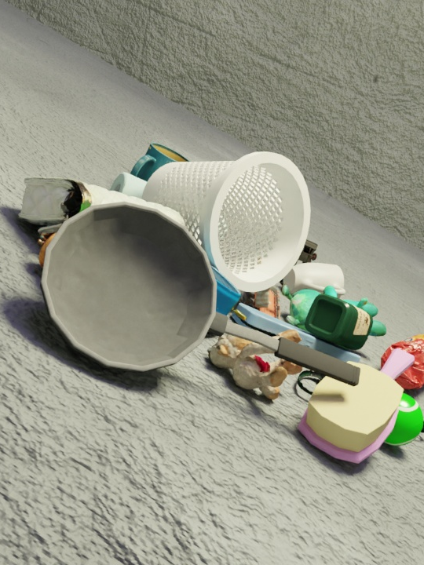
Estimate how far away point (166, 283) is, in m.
0.72
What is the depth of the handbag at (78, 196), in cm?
93.8
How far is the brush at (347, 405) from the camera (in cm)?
84.0
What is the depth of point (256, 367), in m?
0.79
